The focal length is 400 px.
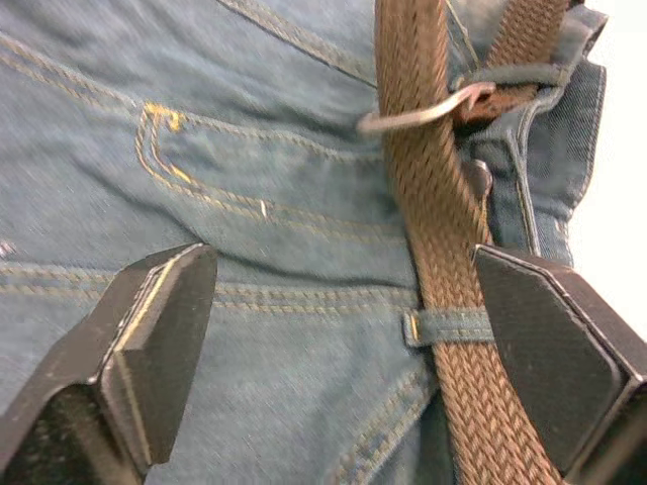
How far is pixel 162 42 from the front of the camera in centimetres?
20.1

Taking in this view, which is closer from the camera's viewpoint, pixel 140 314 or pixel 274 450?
pixel 140 314

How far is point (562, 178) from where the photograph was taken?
0.631ft

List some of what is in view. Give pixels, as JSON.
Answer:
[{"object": "buckle", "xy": [425, 115]}]

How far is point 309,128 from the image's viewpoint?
0.650 feet

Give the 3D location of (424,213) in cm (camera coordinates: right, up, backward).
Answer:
(4.6, 1.3, -18.3)

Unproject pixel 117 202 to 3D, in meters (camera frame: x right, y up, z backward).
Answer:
(-0.086, 0.017, -0.167)

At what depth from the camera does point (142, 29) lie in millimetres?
202

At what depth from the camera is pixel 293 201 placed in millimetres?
180

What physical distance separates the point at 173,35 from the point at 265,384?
0.179m

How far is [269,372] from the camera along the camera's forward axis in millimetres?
150

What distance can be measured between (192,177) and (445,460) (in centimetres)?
15.2

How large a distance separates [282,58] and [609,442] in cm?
21.1

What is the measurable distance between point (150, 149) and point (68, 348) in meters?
0.142

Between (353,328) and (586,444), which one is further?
(353,328)

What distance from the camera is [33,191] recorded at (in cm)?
16.4

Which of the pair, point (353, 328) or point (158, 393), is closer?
point (158, 393)

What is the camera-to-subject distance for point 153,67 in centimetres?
19.5
